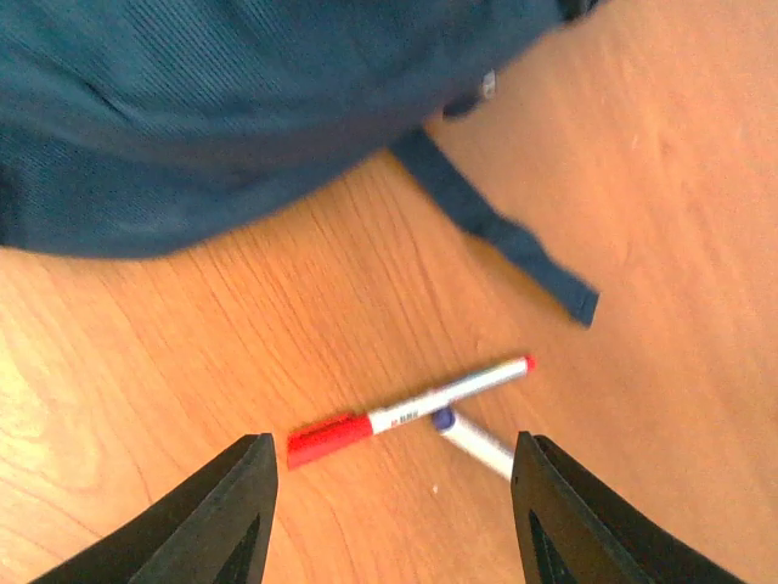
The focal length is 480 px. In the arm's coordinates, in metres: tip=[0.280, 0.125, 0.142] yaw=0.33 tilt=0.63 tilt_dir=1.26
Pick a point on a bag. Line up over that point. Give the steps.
Bag: pixel (163, 122)
Where the gripper would land: (281, 376)
Error right in the image ≈ -0.045 m
Error up in the image ≈ 0.067 m
Image right, in the arm's axes = (cos(yaw), sin(yaw)) = (cos(0.33), sin(0.33)) = (0.946, 0.324)
Image up, in the arm's axes = (-sin(yaw), cos(yaw)) = (-0.324, 0.946)
Move = error right · image right + error up · image up = -0.045 · (0.946, 0.324) + 0.067 · (-0.324, 0.946) = (-0.064, 0.049) m
Goal = tip + move = (0.280, 0.125) + (-0.064, 0.049) = (0.216, 0.174) m
Length of the move = √((-0.064)² + 0.049²) = 0.081 m
Lined up already (within 0.02 m)? 0.081 ≥ 0.02, so no
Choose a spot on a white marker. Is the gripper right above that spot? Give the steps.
White marker: pixel (455, 428)
Where the gripper would land: (281, 376)
Error right in the image ≈ 0.085 m
Error up in the image ≈ -0.028 m
Image right, in the arm's axes = (cos(yaw), sin(yaw)) = (cos(0.33), sin(0.33)) = (0.946, 0.324)
Image up, in the arm's axes = (-sin(yaw), cos(yaw)) = (-0.324, 0.946)
Move = error right · image right + error up · image up = 0.085 · (0.946, 0.324) + (-0.028) · (-0.324, 0.946) = (0.089, 0.001) m
Goal = tip + move = (0.280, 0.125) + (0.089, 0.001) = (0.369, 0.126) m
Length of the move = √(0.089² + 0.001²) = 0.089 m
Lined up (within 0.02 m)? 0.089 ≥ 0.02, so no
